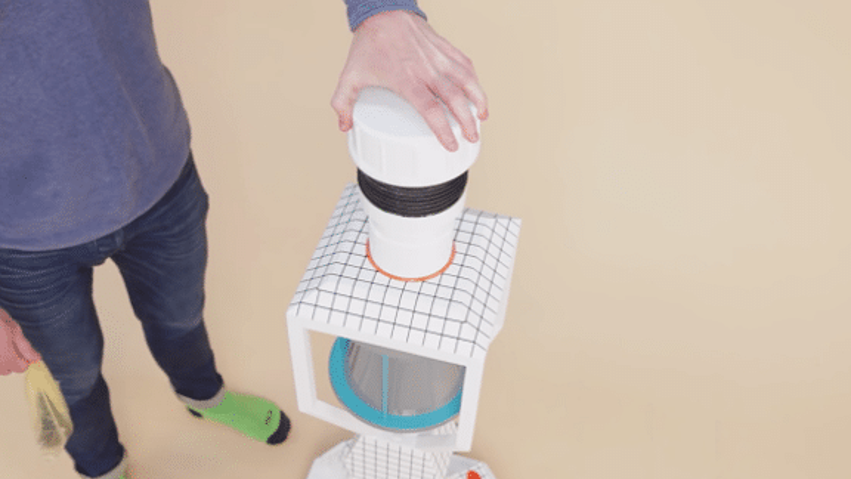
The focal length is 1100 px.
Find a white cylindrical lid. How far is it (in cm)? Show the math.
Location: (404, 142)
Endpoints: (352, 117), (466, 170)
Apparent span = √((466 − 352)² + (170 − 117)²) = 126 px
Real span ≈ 16.2 cm
Distance from the camera = focal length × real span / apparent span = 1100 × 16.2 / 126 = 141.4 cm
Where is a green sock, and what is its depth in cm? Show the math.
Location: (248, 417)
Endpoints: (188, 407), (288, 427)
Apparent span = √((288 − 188)² + (427 − 407)²) = 102 px
Real span ≈ 25.2 cm
Distance from the camera = focal length × real span / apparent span = 1100 × 25.2 / 102 = 271.8 cm
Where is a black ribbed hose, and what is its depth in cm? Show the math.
Location: (412, 195)
Endpoints: (362, 194), (461, 195)
Apparent span = √((461 − 362)² + (195 − 194)²) = 99 px
Real span ≈ 13.2 cm
Distance from the camera = focal length × real span / apparent span = 1100 × 13.2 / 99 = 146.7 cm
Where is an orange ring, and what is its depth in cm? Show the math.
Location: (409, 278)
Endpoints: (371, 265), (448, 266)
Apparent span = √((448 − 371)² + (266 − 265)²) = 77 px
Real span ≈ 11.4 cm
Distance from the camera = focal length × real span / apparent span = 1100 × 11.4 / 77 = 162.9 cm
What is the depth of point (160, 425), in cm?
276.0
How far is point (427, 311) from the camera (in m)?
1.564
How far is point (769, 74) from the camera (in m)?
2.396
